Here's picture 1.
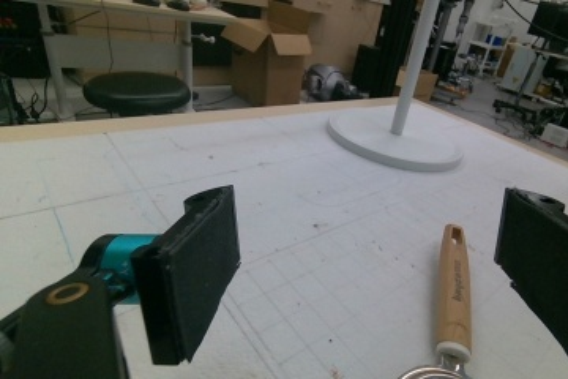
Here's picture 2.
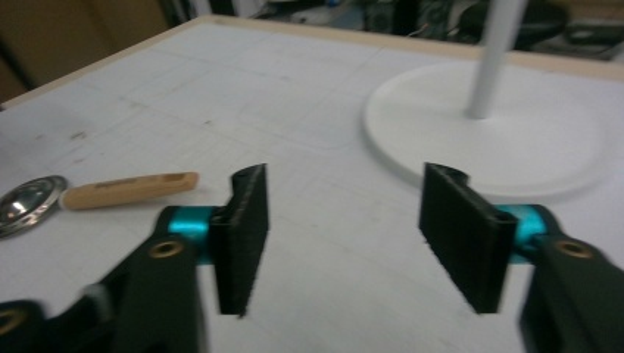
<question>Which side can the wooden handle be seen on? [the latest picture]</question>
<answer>Left</answer>
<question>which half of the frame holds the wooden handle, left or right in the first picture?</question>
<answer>Right</answer>
